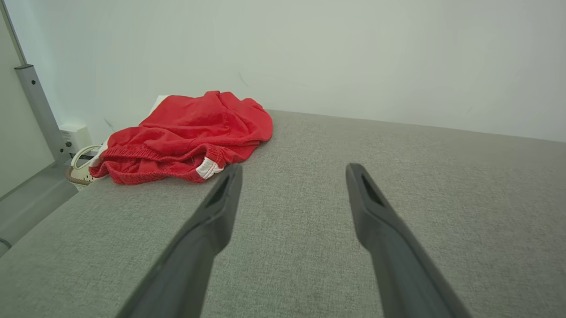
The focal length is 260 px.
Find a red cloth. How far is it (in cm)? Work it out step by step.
Pixel: (199, 141)
Endpoints: (107, 147), (272, 129)
Apparent size = sqrt((272 - 107)^2 + (147 - 129)^2) = 166 px
Real size ≈ 21.9 cm
Distance from the camera = focal length * real size / apparent size = 260 * 21.9 / 166 = 34.3 cm
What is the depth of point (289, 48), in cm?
61.1
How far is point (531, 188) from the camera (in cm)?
29.3
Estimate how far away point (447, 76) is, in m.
0.581
